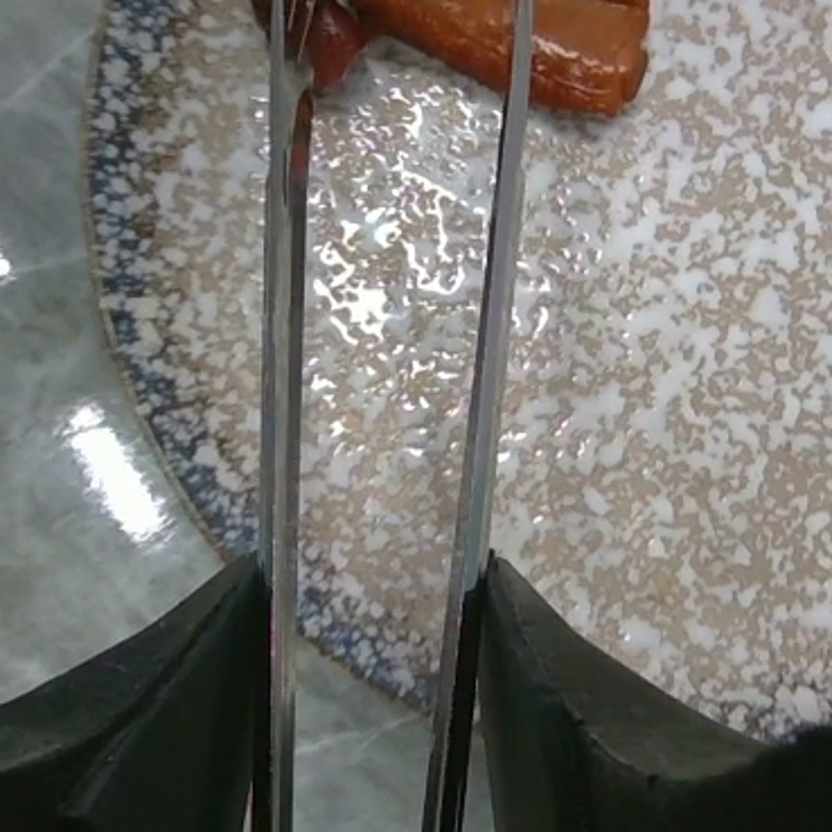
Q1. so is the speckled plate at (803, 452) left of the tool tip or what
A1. No.

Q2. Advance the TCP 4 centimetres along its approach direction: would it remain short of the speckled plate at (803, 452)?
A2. Yes.

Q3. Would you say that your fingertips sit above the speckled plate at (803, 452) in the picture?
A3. No.

